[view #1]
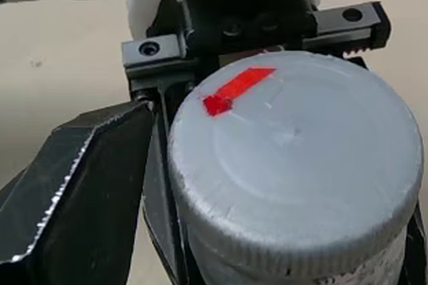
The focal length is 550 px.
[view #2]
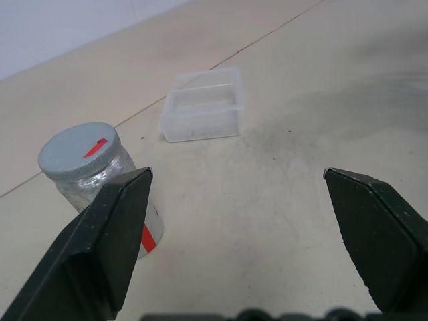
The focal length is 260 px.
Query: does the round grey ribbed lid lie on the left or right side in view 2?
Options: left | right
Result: left
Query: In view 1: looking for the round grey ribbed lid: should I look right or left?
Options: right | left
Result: right
